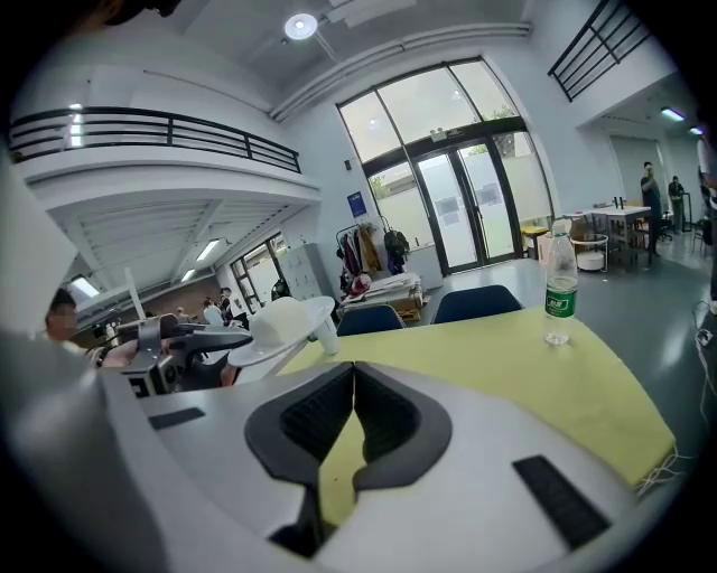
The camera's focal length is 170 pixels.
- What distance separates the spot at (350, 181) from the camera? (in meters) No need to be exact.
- About 3.06 meters
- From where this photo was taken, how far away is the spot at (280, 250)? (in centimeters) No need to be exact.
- About 439 centimeters
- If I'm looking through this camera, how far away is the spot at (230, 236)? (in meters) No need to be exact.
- About 3.77 meters
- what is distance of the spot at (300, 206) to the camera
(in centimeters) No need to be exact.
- About 353 centimeters
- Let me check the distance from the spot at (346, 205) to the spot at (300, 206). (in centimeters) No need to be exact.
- About 112 centimeters
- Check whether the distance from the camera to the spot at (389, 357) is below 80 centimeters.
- Yes
